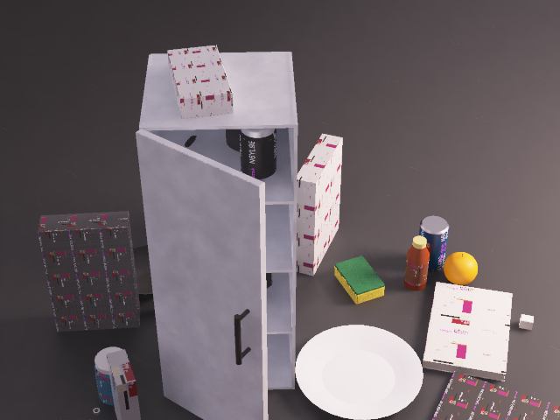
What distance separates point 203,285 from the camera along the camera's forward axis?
1.768 metres

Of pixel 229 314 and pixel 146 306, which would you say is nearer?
pixel 229 314

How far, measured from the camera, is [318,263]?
2.363 meters

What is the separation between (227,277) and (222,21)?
1.784 meters

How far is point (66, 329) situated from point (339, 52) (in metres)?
1.387

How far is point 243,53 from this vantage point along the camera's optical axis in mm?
1860

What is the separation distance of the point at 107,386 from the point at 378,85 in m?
1.398

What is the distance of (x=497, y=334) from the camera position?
7.109 feet

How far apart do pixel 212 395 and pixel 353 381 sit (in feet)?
1.046

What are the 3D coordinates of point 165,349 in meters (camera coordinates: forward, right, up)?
(1.958, -0.221, -0.271)

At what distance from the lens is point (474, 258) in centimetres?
239.6

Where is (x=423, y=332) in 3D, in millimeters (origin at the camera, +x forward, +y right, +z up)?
(2203, 312, -268)

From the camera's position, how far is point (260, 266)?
164.2cm

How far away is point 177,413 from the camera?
2026 mm

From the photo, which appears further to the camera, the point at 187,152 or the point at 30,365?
the point at 30,365

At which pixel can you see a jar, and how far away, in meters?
(258, 152), 1.781 meters

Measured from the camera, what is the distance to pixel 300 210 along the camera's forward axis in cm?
224.2

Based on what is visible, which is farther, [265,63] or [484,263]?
[484,263]
